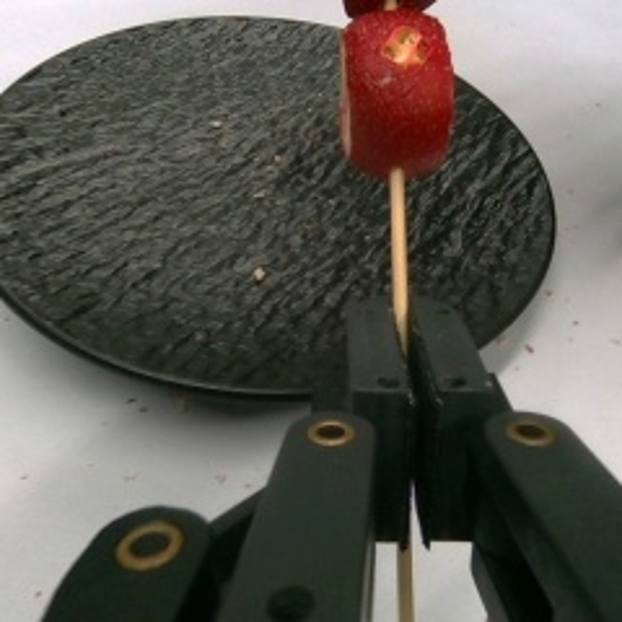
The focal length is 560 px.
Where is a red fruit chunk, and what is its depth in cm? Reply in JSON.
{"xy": [397, 71], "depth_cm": 9.6}
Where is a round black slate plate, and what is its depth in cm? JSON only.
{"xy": [172, 216], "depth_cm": 19.6}
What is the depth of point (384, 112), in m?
0.097
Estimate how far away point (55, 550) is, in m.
0.135
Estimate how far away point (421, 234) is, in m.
0.206
